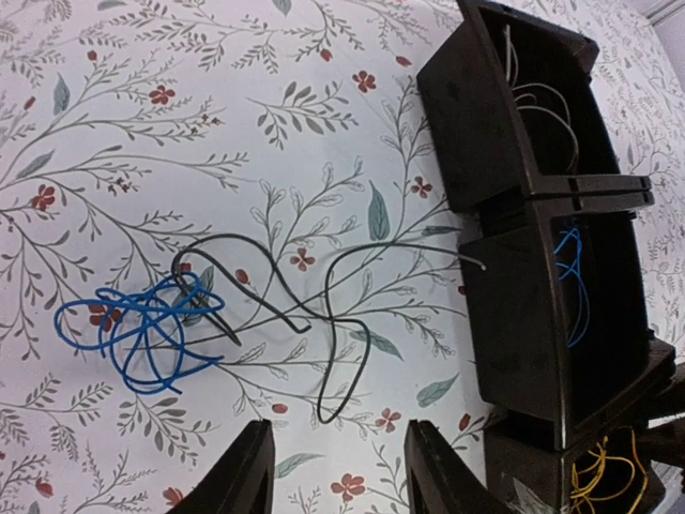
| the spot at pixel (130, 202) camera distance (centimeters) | 17.0 |
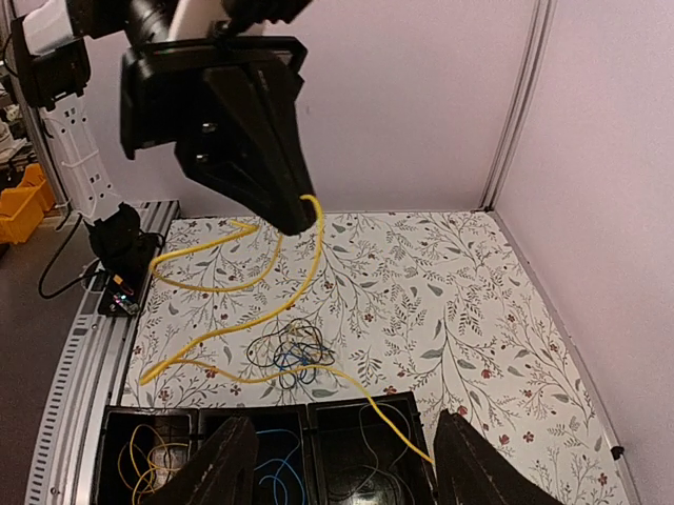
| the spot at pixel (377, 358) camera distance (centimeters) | 49.8 |
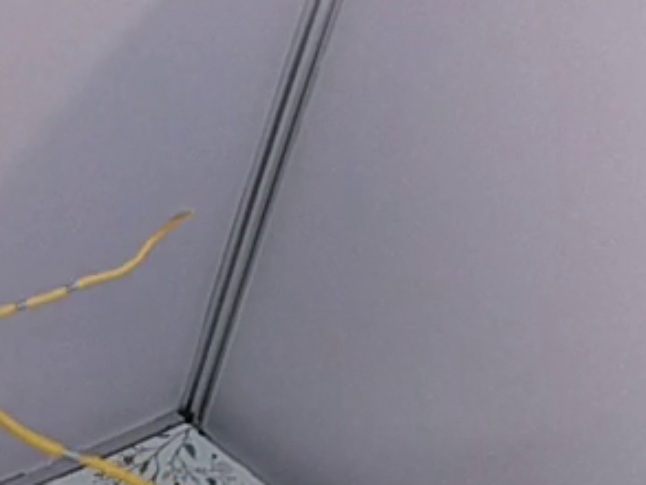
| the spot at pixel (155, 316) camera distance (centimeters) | 91.2 |
